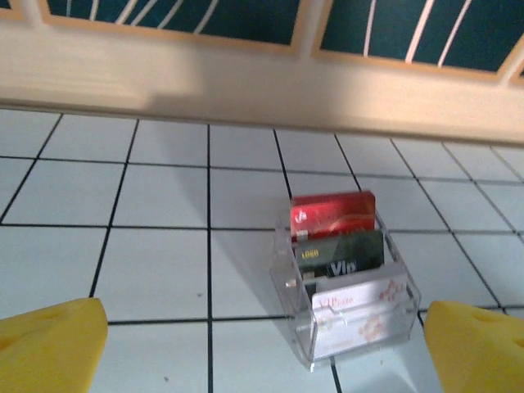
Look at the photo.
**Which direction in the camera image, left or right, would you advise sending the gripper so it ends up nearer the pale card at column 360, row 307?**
Right.

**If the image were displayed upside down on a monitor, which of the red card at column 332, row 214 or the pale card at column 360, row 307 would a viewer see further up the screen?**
The pale card.

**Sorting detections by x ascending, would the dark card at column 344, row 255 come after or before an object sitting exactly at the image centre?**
After.

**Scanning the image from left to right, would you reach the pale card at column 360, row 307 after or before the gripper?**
After.

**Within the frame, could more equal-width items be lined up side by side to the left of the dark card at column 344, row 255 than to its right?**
Yes.

